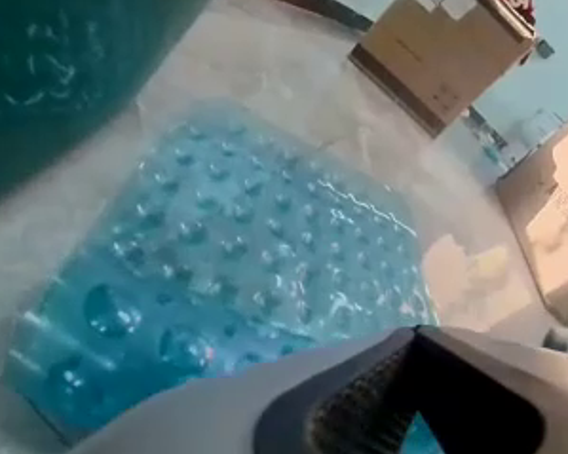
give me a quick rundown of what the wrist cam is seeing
A translucent blue bubbled mat lies on a pale, shiny surface, with a dark gripper part in the foreground at the bottom. There's a blurry dark teal object at the top left and a cardboard box at the top right, with another box-like thing partly visible at the right edge.
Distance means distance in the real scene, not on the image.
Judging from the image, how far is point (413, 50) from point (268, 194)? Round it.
82 centimetres
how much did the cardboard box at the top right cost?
I can't tell the price of the box from a photo.
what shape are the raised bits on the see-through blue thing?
Round, like bubbles or domes
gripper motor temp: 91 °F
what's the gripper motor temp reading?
91 °F
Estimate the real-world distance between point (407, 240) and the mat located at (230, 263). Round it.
29 centimetres
